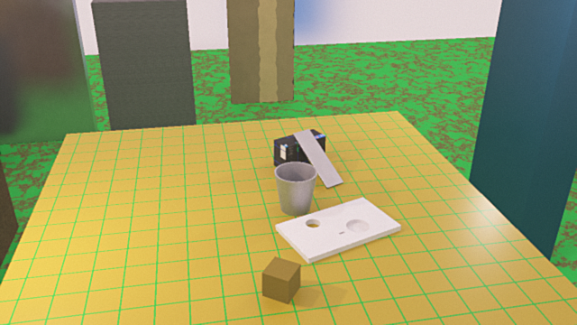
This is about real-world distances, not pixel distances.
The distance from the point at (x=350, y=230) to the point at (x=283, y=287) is 22.1cm.
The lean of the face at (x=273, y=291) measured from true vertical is 0 deg.
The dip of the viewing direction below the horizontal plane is 27 deg.
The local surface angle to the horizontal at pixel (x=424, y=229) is 0 deg.
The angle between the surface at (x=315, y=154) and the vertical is 59 deg.
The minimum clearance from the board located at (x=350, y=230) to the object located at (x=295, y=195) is 1.5cm.
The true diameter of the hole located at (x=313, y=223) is 3.0cm.
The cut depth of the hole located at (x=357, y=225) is 0.8cm.
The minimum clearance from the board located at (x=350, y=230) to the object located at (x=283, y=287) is 6.1cm.
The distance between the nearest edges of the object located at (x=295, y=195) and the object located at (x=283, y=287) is 18.4cm.
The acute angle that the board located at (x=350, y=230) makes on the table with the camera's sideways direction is 30 deg.
